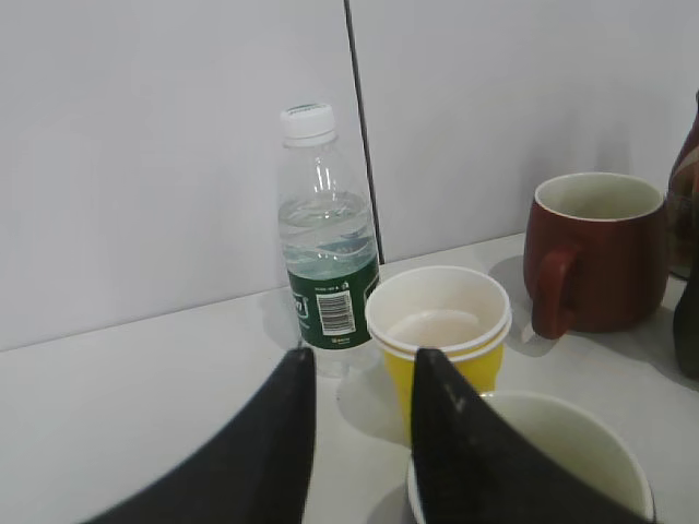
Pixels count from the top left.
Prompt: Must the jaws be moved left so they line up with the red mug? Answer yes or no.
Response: no

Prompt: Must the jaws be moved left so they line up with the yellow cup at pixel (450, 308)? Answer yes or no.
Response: no

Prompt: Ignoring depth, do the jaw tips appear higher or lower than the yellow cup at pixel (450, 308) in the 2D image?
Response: The jaw tips are lower in the 2D image.

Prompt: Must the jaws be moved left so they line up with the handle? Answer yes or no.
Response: no

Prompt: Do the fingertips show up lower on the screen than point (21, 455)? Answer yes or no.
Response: No.

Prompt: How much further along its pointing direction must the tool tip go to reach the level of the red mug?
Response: That'd be 20.4 cm.

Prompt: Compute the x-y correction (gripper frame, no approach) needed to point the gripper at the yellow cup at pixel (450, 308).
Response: It's 5.3 cm right and 6.8 cm down.

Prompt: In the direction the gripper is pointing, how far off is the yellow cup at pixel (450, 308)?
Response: About 17.1 cm.

